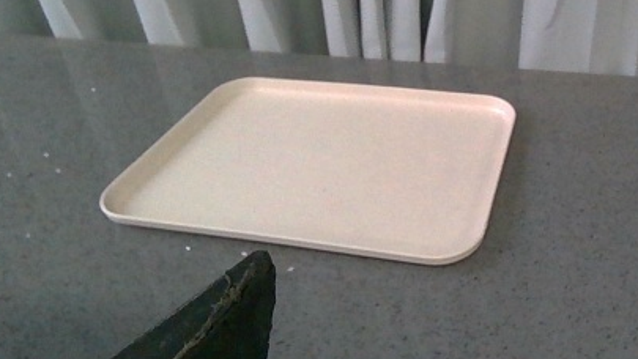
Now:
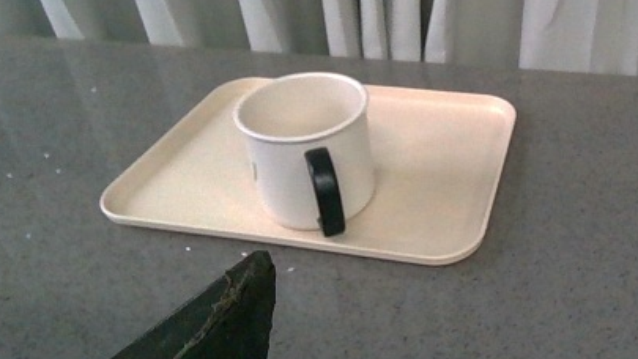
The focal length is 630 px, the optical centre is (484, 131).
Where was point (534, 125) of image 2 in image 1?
[534, 125]
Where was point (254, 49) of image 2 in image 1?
[253, 49]
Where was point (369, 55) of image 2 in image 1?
[368, 55]
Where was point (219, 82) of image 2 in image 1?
[219, 82]
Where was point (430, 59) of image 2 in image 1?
[430, 59]
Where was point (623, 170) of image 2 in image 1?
[622, 171]
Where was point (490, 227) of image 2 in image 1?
[490, 227]
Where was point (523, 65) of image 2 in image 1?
[523, 65]
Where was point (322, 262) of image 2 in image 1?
[321, 261]
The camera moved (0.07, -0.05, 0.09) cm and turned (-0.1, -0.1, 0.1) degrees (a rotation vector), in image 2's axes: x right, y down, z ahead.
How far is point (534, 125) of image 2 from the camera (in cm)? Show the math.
In image 1: (534, 125)
Lens distortion: small
Without the rotation = (534, 125) rotated by (0.1, 0.1, -0.1) degrees = (535, 124)
Parallax in x = 535 - 534 = 1 px, too small to triangulate
Depth ≈ 58.8 cm
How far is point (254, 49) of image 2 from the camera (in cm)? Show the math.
In image 1: (253, 49)
Lens distortion: small
Without the rotation = (253, 49) rotated by (0.1, 0.1, -0.1) degrees = (254, 48)
Parallax in y = 48 - 49 = -1 px, too small to triangulate
Depth ≈ 74.1 cm
